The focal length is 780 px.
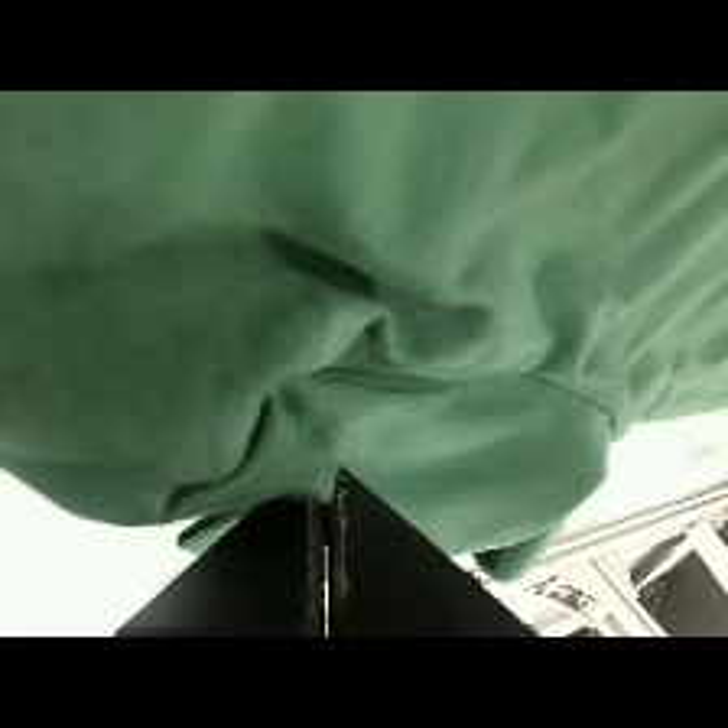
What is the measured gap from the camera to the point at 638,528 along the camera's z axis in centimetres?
47.0

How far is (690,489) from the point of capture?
0.50m

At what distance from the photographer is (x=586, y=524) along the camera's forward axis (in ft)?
1.40
